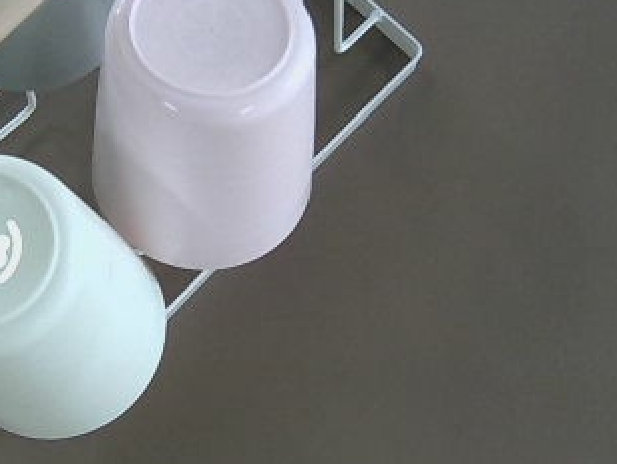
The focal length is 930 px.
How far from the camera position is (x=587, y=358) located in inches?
15.66

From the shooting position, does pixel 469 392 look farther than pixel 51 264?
Yes

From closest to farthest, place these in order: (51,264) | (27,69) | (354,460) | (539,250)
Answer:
(51,264), (27,69), (354,460), (539,250)

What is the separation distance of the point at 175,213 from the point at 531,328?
7.26 inches

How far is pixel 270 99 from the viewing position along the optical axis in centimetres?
24.8

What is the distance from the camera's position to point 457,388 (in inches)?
15.36

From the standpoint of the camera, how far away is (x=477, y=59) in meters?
0.422

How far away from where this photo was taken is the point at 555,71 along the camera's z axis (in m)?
0.424

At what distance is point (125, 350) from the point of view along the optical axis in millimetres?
265

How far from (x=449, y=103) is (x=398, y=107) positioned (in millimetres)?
22

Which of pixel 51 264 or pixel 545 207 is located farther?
pixel 545 207

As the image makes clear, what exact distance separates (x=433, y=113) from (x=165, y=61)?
19.3 cm

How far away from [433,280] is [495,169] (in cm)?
5.6

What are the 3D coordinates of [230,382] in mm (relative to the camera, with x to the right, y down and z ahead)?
(-32, 62, 382)

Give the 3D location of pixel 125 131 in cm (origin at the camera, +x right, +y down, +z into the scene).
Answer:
(-5.1, -2.8, 25.8)

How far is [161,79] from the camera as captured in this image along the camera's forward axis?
24.3 centimetres

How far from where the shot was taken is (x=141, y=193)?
275mm

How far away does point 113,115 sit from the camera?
25.8cm

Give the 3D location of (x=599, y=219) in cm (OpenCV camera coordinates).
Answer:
(12.3, -0.5, 41.1)

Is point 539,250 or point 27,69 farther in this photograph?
point 539,250

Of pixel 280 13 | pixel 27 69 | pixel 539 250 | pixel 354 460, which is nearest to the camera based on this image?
pixel 280 13

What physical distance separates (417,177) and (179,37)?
0.183 m

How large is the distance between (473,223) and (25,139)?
0.195 metres
